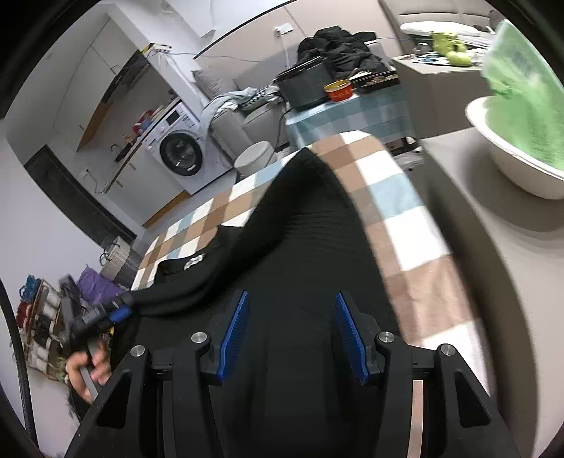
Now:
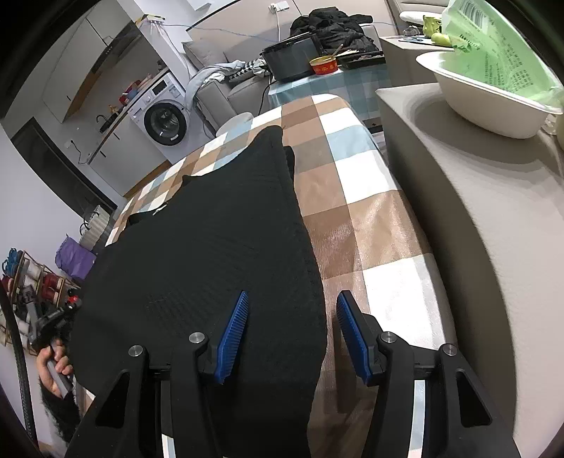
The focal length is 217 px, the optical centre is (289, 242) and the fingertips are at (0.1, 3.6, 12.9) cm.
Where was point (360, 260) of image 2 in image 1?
[419, 330]
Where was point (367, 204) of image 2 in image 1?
[422, 272]
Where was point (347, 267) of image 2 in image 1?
[408, 337]
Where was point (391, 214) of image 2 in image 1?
[446, 283]
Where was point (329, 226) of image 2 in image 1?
[387, 295]
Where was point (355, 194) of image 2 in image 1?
[409, 261]
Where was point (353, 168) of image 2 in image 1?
[404, 229]
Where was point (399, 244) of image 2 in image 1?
[453, 312]
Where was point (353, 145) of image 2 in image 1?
[400, 199]
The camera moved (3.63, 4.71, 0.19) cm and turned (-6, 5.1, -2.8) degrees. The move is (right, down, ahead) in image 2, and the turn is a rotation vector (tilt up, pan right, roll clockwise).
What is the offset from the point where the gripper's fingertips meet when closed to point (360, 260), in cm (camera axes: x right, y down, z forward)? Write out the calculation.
Same point in image 1: (419, 330)
Lens distortion: too large to triangulate
Depth ≈ 15.5 cm
Right of the camera = (x - centre x) × depth / focal length = (360 - 289) × 15.5 / 217 = 5.1 cm
Down from the camera = (y - centre y) × depth / focal length = (260 - 242) × 15.5 / 217 = 1.3 cm
Offset = (right, down, depth) - fingertips = (5.1, 1.3, 15.5) - (0.1, 3.6, 12.9) = (5.0, -2.3, 2.6) cm
Between the fingers? no
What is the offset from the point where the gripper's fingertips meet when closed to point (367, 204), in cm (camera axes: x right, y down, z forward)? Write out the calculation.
Same point in image 1: (422, 272)
Lens distortion: too large to triangulate
Depth ≈ 17.7 cm
Right of the camera ≈ 6.8 cm
Down from the camera ≈ -3.4 cm
Offset = (right, down, depth) - fingertips = (6.8, -3.4, 17.7) - (0.1, 3.6, 12.9) = (6.7, -7.0, 4.8) cm
Between the fingers? no
